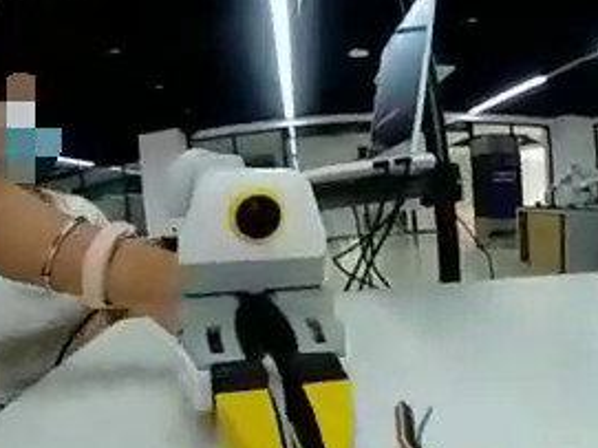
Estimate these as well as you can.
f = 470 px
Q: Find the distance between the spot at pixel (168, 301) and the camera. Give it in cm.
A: 28.3 cm
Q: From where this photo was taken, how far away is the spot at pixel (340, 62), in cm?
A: 510.2 cm
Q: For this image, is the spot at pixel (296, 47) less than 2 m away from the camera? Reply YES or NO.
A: NO
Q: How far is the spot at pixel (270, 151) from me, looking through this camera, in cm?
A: 588.8 cm
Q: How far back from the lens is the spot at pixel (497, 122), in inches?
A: 219.6 in
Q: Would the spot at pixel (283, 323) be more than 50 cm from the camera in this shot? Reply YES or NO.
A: NO
